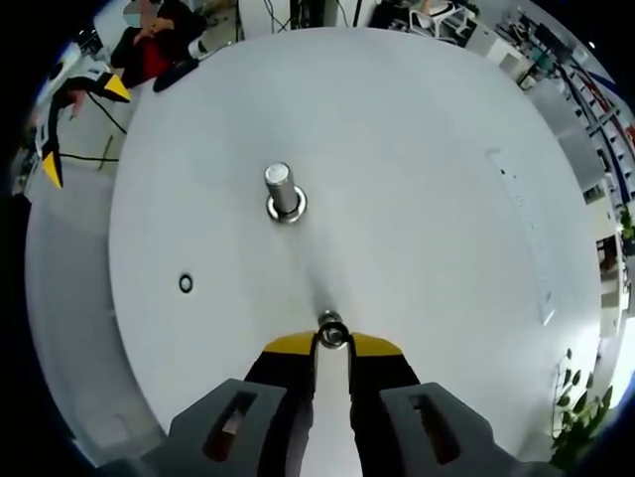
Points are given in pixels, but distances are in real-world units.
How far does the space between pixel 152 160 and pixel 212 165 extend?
0.118 metres

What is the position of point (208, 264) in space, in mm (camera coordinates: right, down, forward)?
(-110, 20, 180)

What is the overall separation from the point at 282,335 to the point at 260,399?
122mm

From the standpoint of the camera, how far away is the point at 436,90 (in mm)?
257

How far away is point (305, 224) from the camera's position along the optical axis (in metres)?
0.192

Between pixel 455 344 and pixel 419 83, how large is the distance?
0.389 m

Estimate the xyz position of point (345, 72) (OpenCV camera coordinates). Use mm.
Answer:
(34, -270, 250)

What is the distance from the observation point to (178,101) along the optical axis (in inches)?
9.04

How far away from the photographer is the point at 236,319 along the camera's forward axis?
171mm

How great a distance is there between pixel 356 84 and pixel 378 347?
0.320 meters

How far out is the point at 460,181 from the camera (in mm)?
214

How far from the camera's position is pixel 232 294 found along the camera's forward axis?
0.575 ft

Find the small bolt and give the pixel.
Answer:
[330, 327]

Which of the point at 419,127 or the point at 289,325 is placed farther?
the point at 419,127

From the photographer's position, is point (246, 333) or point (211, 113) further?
point (211, 113)

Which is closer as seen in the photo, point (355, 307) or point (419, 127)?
point (355, 307)

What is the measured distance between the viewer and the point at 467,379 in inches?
6.42

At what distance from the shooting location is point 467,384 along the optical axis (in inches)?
6.36
